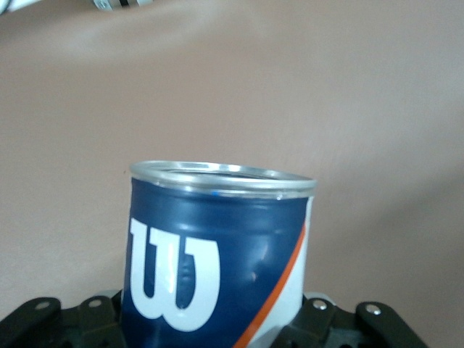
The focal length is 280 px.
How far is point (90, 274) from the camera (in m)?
0.348
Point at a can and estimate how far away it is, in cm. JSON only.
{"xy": [218, 233], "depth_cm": 8.4}
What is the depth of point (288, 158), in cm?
39.5
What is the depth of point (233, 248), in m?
0.085
